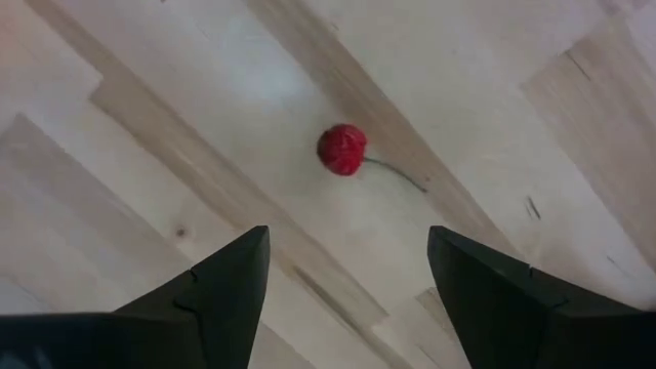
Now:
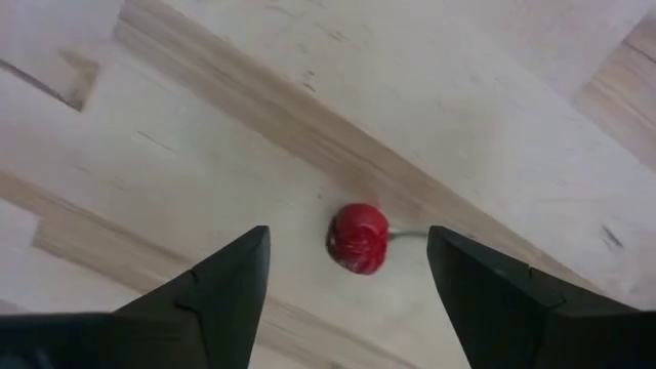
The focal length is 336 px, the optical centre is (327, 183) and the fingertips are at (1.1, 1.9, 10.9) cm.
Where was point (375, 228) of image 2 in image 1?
[356, 139]
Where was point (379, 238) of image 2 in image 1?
[358, 147]
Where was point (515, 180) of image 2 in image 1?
[469, 141]
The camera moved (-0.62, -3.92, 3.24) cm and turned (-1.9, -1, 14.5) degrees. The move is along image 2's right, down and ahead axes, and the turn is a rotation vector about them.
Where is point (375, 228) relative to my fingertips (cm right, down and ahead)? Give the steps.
In image 1: (356, 139)
Lens distortion: small
Corrected for the turn = (356, 139) rotated by (1.9, 1, -14.5) degrees = (349, 121)
Shift in y = 121 − 228 = -107 px
Pixels from centre = 121 − 183 = -62 px
Depth = (focal length × move down − pixels from centre × move ahead) ÷ shift = (336 × (-3.92) − (-62) × 3.24) ÷ (-107) = (-1317.12 − (-200.88)) ÷ (-107) = -1116.24 ÷ (-107) = 10.4 cm
Right of the camera = (x − centre x) × depth ÷ focal length = (375 − 327) × 10.4 ÷ 336 = 1.5 cm
Down from the camera = (y − centre y) × depth ÷ focal length = (228 − 183) × 10.4 ÷ 336 = 1.4 cm
From the fingertips = (right, down, depth) − fingertips = (1.5, 1.4, 10.4) − (1.1, 1.9, 10.9) = (0.4, -0.5, -0.5) cm
Between the fingers? yes
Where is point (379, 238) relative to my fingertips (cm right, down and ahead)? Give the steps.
In image 1: (358, 147)
Lens distortion: small
Corrected for the turn = (358, 147) rotated by (1.9, 1, -14.5) degrees = (353, 128)
Shift in y = 128 − 238 = -110 px
Pixels from centre = 128 − 183 = -55 px
Depth = (focal length × move down − pixels from centre × move ahead) ÷ shift = (336 × (-3.92) − (-55) × 3.24) ÷ (-110) = (-1317.12 − (-178.2)) ÷ (-110) = -1138.92 ÷ (-110) = 10.4 cm
Right of the camera = (x − centre x) × depth ÷ focal length = (379 − 327) × 10.4 ÷ 336 = 1.6 cm
Down from the camera = (y − centre y) × depth ÷ focal length = (238 − 183) × 10.4 ÷ 336 = 1.7 cm
From the fingertips = (right, down, depth) − fingertips = (1.6, 1.7, 10.4) − (1.1, 1.9, 10.9) = (0.5, -0.2, -0.5) cm
Between the fingers? yes
